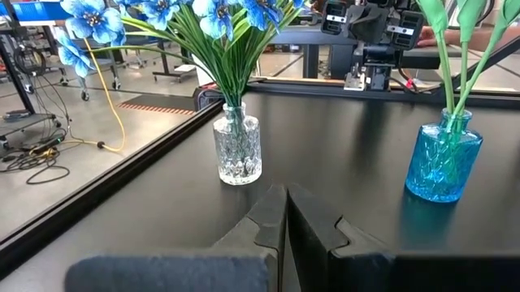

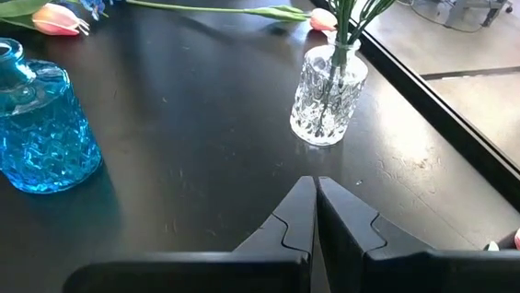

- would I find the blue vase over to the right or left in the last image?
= left
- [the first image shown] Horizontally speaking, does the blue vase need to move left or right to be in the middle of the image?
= left
